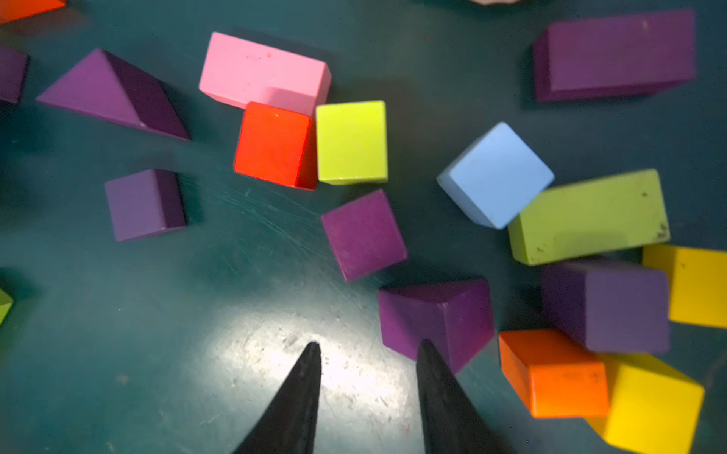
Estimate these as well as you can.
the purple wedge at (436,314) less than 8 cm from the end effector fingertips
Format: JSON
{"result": true}
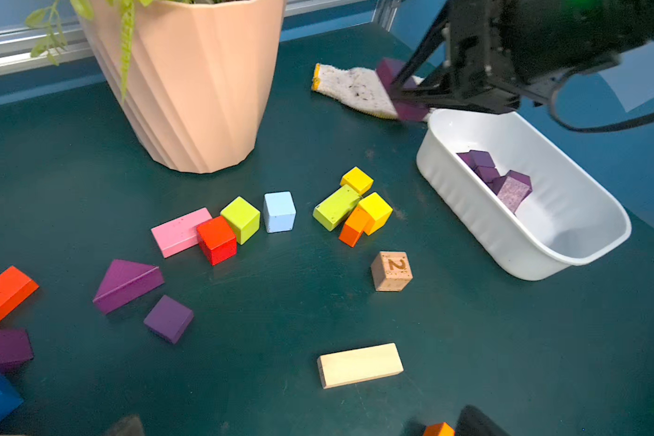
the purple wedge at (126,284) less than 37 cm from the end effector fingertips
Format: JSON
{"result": true}
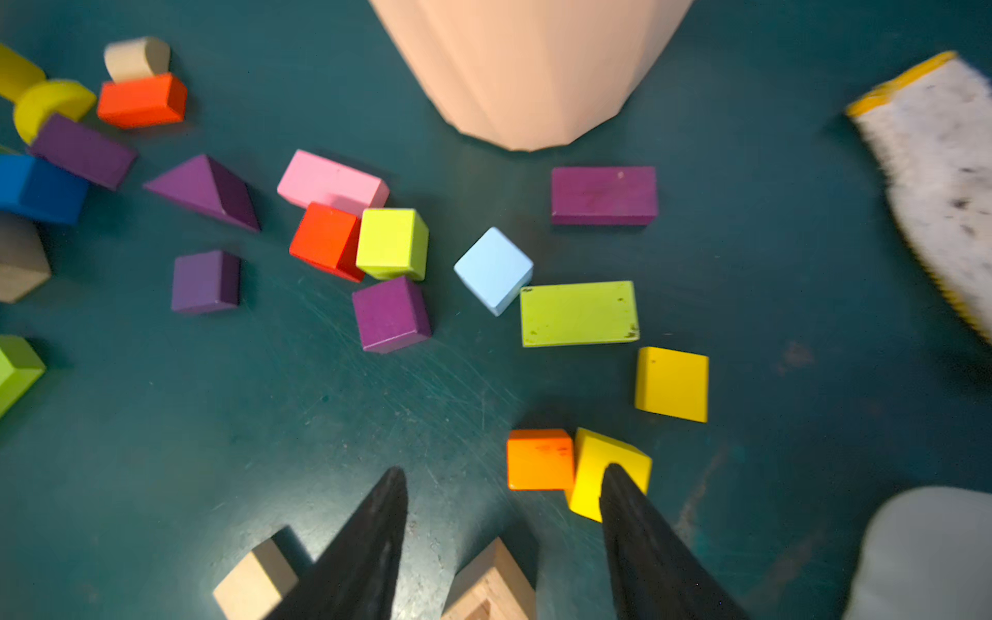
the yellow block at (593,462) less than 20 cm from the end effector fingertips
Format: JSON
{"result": true}
